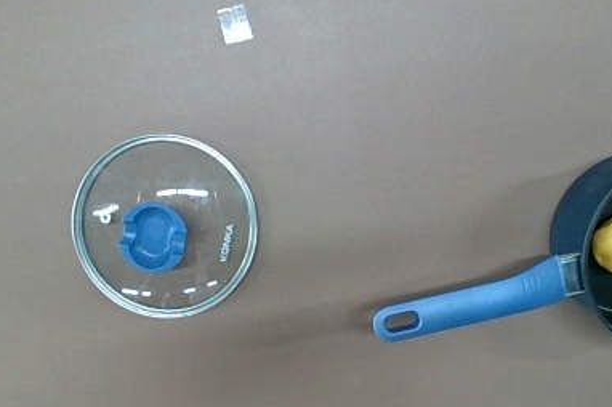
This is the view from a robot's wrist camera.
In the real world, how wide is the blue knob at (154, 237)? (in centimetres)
Just about 5.2 centimetres.
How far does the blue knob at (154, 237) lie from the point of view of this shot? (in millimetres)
Estimated at 531 millimetres.
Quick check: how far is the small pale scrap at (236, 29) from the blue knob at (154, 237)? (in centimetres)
~19.8 centimetres
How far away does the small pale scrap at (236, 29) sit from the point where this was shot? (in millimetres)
551 millimetres.
